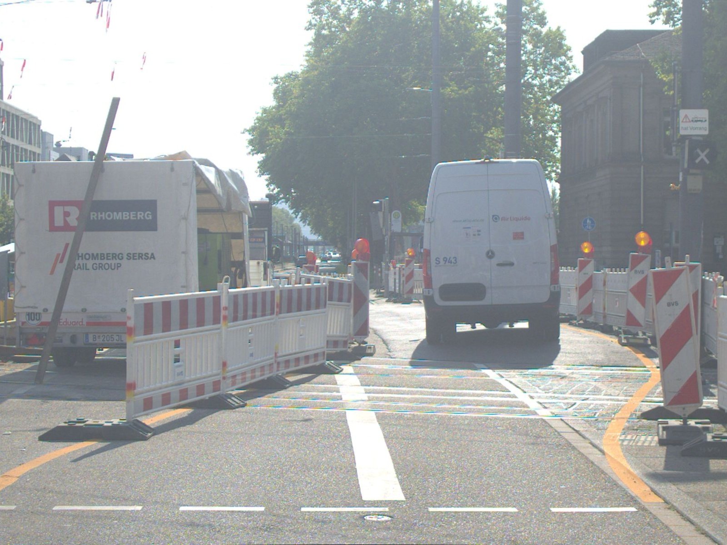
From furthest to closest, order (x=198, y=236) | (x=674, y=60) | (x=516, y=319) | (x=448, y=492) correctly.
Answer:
(x=674, y=60), (x=516, y=319), (x=198, y=236), (x=448, y=492)

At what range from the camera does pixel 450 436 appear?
12.2 metres

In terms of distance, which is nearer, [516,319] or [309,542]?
[309,542]

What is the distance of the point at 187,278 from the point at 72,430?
5057mm

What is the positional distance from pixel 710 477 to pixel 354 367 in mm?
9155

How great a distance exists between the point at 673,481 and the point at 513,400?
478 centimetres

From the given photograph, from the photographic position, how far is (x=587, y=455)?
439 inches

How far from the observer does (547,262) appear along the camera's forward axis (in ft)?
71.1

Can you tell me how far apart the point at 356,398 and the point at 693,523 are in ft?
22.4

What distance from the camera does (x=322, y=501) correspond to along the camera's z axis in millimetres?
9257

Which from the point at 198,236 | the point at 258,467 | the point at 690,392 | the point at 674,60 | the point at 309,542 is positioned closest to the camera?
the point at 309,542

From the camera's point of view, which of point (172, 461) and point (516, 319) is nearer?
point (172, 461)

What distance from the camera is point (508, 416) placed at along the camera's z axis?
13.5 meters

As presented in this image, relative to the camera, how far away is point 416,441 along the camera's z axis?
11.8 meters

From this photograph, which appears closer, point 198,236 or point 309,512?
point 309,512

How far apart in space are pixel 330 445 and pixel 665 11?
188 ft

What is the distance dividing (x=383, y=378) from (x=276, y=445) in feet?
19.7

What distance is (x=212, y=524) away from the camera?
27.5 feet

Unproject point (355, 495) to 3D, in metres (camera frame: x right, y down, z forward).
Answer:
(-0.05, 1.32, 9.27)

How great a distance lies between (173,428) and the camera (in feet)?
41.2

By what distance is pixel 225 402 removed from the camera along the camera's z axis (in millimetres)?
13766

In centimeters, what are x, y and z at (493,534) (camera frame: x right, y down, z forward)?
(68, 136, 814)

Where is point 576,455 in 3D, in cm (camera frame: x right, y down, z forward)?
(152, 129, 1110)
